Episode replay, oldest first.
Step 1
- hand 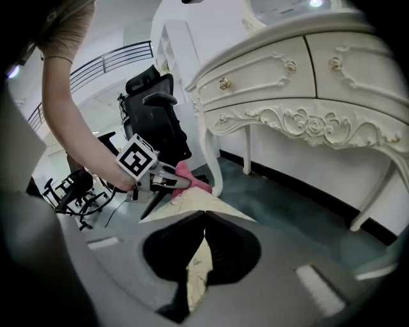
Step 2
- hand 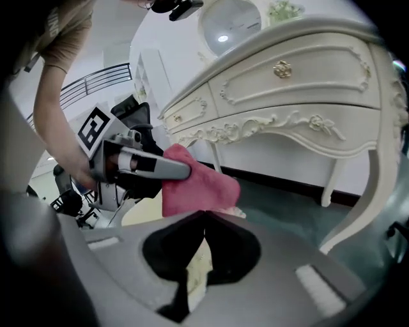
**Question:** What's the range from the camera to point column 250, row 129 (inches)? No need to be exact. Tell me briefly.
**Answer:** Point column 250, row 129 sits about 9 inches away.

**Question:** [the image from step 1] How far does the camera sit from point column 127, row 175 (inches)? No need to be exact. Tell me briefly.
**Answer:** Point column 127, row 175 sits about 7 inches away.

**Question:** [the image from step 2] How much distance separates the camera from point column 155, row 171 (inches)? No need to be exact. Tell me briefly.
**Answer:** Its depth is about 5 inches.

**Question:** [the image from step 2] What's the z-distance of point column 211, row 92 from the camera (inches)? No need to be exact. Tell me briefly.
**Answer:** Approximately 10 inches.

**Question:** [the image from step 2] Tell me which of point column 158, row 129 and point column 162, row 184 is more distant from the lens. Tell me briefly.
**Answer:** That would be point column 158, row 129.

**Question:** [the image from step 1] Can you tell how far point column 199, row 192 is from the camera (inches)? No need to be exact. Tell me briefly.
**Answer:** I'd estimate 10 inches.

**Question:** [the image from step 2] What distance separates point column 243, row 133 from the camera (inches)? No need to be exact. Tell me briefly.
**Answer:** The camera is 10 inches from point column 243, row 133.

